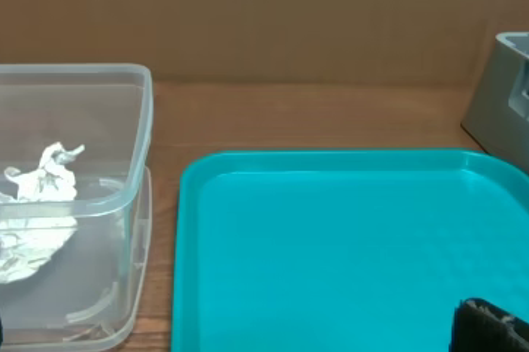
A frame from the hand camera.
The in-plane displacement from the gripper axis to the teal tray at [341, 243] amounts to 8 cm right and 15 cm down.
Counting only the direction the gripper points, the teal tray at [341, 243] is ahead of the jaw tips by 22 cm.
